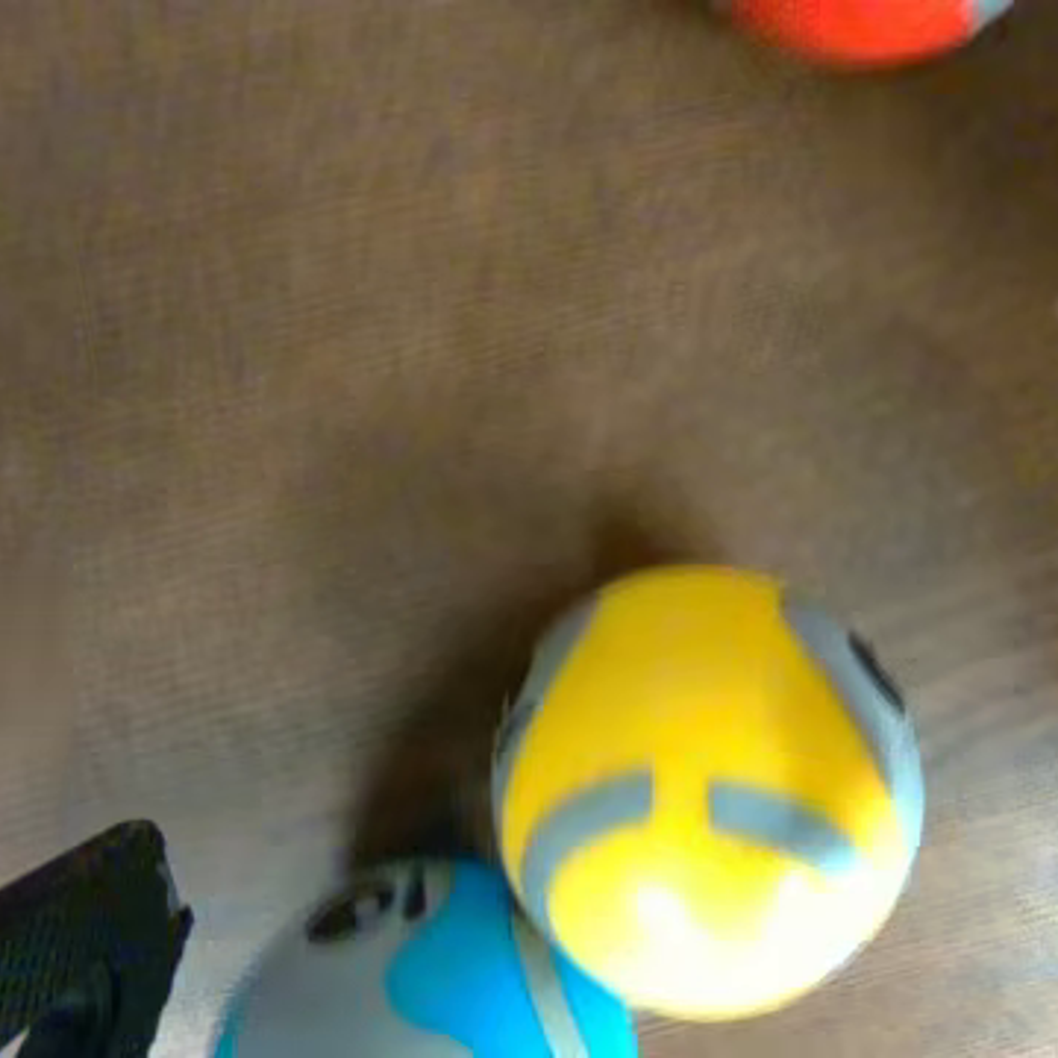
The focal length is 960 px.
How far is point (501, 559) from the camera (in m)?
0.16
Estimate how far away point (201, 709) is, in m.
0.16
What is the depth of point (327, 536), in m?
0.16
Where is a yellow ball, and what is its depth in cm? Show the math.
Pixel: (706, 753)
Endpoints: (548, 633), (859, 945)
Size in pixels = sqrt((859 - 548)^2 + (945 - 633)^2) = 441 px
True size: about 5.5 cm
Distance = focal length * true size / size in pixels = 960 * 5.5 / 441 = 12.0 cm
